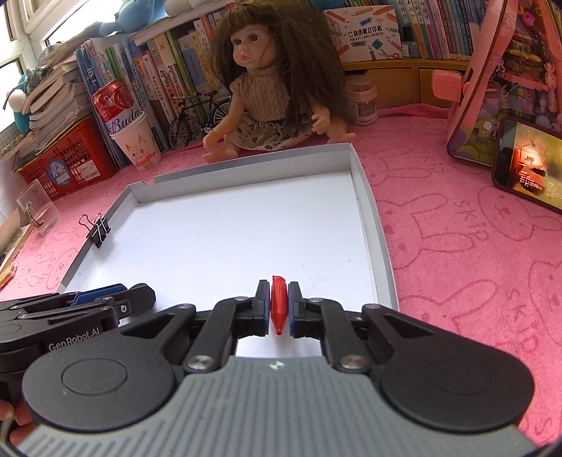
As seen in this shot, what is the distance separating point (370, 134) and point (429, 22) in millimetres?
256

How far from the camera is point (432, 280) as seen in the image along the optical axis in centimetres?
16.6

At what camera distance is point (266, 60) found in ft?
0.97

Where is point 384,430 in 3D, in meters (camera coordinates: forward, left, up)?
(0.033, -0.019, -0.038)

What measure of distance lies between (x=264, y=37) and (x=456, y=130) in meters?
0.26

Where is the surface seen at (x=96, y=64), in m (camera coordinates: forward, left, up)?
(0.352, 0.358, 0.314)

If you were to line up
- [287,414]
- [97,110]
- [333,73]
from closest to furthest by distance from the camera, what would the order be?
[287,414] < [333,73] < [97,110]

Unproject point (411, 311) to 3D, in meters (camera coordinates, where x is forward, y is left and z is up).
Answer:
(0.154, -0.091, -0.060)

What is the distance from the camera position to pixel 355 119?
0.36 m

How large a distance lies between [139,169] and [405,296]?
0.48 m

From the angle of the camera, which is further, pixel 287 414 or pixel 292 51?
pixel 292 51

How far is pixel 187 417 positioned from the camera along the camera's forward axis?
0.04 meters

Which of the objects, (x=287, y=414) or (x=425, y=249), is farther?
(x=425, y=249)

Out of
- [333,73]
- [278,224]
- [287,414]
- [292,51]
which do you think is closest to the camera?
[287,414]

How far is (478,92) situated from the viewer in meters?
0.19

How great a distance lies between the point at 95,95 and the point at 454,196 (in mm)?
552

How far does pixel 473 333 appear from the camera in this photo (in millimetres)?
126

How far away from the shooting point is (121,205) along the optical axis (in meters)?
0.31

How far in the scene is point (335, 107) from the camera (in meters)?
0.33

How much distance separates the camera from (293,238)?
22.9 centimetres

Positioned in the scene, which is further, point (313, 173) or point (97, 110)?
point (97, 110)

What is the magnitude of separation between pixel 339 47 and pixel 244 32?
0.534 feet

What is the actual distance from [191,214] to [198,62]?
321mm
